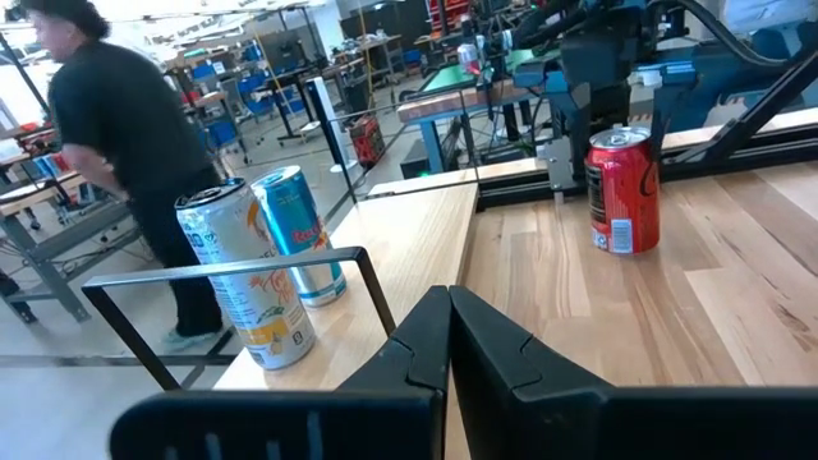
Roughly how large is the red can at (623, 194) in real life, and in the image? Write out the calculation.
Real size: about 12.6 cm
Edges: (618, 128), (629, 254)
Size in pixels = sqrt((629 - 618)^2 + (254 - 128)^2) = 126 px
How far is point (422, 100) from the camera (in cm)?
153.6
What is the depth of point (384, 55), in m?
4.310
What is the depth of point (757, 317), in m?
0.319
